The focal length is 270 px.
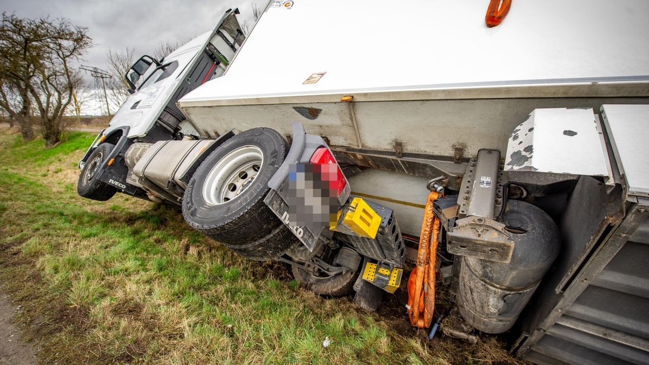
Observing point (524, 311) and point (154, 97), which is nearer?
point (524, 311)

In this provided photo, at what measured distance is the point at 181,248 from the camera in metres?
3.45

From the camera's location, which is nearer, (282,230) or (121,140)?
(282,230)

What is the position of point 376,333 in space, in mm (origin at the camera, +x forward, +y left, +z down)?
(2045, -393, 1140)

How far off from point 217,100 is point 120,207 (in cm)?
411

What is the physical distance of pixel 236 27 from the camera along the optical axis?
5.02m

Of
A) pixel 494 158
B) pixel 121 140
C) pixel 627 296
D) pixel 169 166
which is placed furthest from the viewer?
pixel 121 140

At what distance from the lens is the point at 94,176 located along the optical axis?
4.03 metres

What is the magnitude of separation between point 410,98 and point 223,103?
1981 millimetres

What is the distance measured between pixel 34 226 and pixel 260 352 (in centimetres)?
464

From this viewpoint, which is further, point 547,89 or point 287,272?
point 287,272

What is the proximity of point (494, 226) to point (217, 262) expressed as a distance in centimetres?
269

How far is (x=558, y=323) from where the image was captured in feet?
5.08

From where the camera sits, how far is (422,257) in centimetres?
203

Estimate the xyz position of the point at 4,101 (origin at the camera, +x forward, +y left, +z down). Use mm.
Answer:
(14281, 16818, -4236)

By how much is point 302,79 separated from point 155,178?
2.00 metres

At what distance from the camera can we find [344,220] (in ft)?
6.07

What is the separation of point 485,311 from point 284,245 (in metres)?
1.46

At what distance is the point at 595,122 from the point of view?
51.7 inches

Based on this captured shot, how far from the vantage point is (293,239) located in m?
2.14

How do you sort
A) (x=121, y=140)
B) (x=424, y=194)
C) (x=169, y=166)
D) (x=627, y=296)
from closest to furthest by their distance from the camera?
(x=627, y=296)
(x=424, y=194)
(x=169, y=166)
(x=121, y=140)

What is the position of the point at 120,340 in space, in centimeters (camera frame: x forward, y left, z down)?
(202, 152, 118)

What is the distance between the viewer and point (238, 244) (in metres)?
2.07
